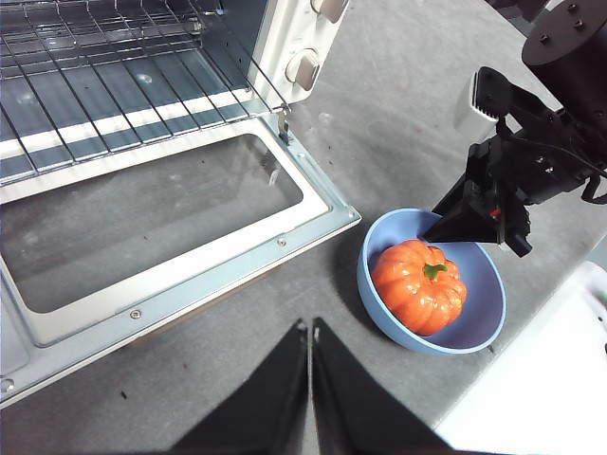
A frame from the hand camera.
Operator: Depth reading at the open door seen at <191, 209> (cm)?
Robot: Around 38.6 cm
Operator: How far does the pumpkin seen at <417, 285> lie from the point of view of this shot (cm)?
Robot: Around 35.4 cm
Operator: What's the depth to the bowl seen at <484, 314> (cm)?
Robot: Around 38.5 cm
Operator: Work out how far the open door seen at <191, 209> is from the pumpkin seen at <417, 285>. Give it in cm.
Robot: Around 20.8 cm
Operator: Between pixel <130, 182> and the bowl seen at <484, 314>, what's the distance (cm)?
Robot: Around 33.4 cm
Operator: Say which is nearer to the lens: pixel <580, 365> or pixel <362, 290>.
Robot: Pixel <362, 290>
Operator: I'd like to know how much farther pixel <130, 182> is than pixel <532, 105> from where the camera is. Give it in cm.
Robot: Around 6.7 cm
